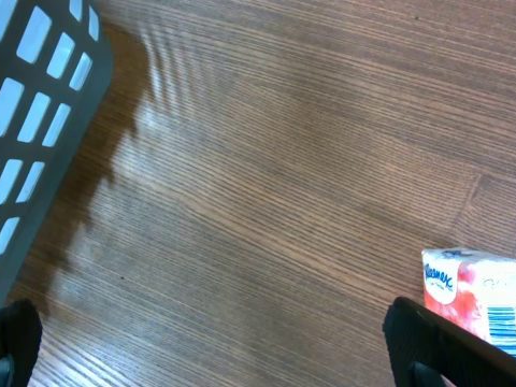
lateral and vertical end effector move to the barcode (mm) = 135 to the right; 55 down
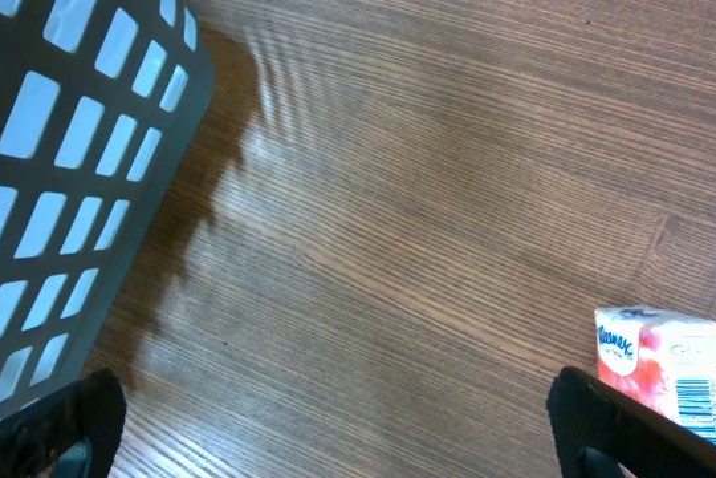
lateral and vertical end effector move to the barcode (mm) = 135 to the right; 54 down
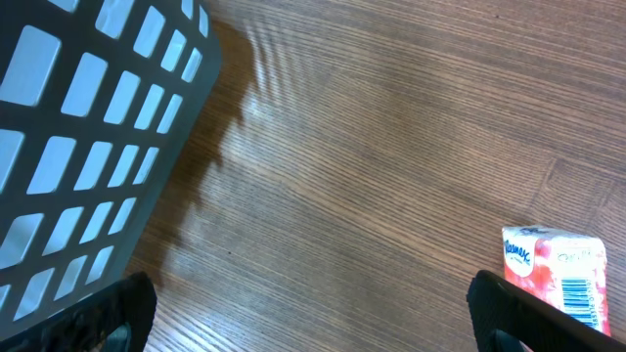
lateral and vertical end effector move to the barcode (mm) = 135 to the right; 55 down
